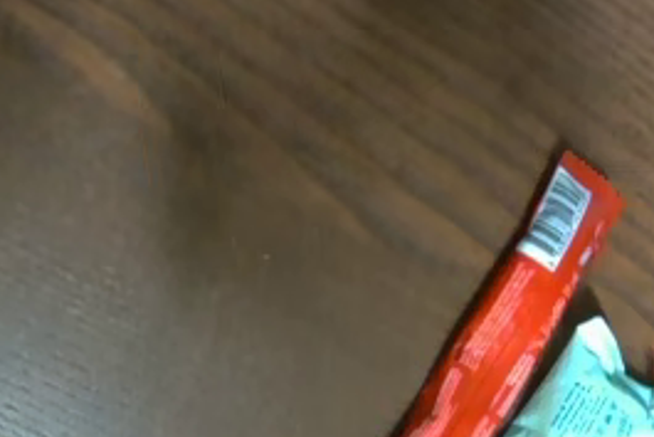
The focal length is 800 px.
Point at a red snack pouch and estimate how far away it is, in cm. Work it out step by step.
Pixel: (462, 406)
Endpoints: (450, 348), (521, 392)
Size in pixels = sqrt((521 - 450)^2 + (392 - 348)^2) = 84 px
Real size: about 2.8 cm
Depth = focal length * real size / size in pixels = 800 * 2.8 / 84 = 26.7 cm
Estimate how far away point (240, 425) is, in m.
0.26
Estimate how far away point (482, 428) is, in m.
0.27
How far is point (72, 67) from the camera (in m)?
0.25
